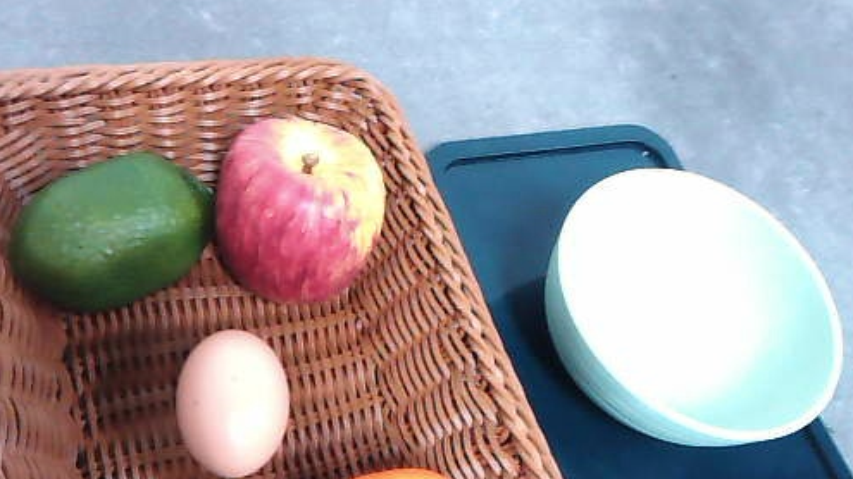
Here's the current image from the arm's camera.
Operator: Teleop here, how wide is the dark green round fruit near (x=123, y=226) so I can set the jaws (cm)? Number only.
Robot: 5
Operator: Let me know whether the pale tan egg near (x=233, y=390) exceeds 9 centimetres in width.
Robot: No.
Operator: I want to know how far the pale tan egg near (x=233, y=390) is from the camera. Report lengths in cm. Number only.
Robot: 29
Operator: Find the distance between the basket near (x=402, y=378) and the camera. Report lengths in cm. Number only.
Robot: 34
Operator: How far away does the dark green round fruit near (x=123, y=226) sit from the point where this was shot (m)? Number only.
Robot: 0.30
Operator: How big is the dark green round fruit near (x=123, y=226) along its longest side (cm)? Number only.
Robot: 8
